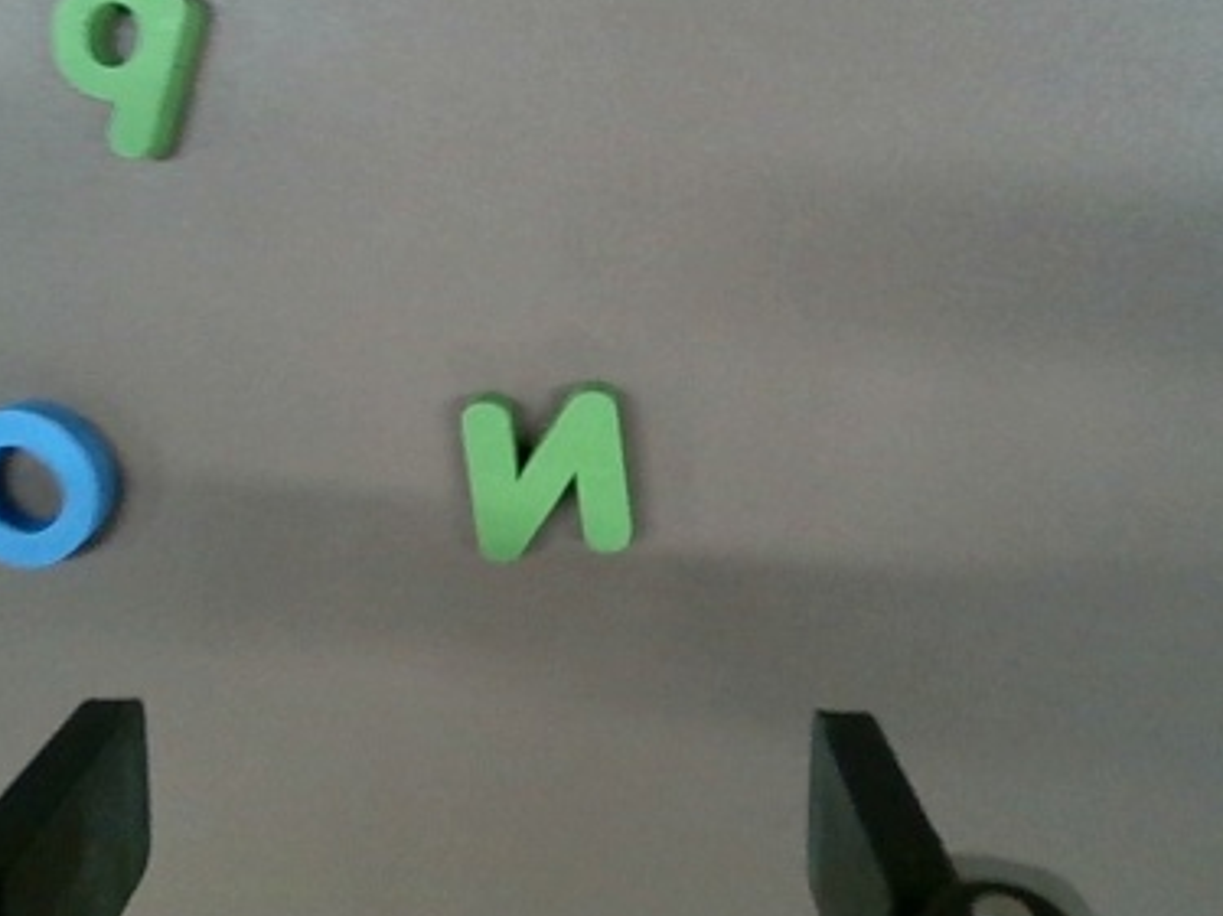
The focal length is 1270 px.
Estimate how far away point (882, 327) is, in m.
0.238
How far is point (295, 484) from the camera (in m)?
0.253
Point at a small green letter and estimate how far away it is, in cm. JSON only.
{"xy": [582, 454], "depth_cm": 24.0}
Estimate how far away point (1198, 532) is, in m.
0.239
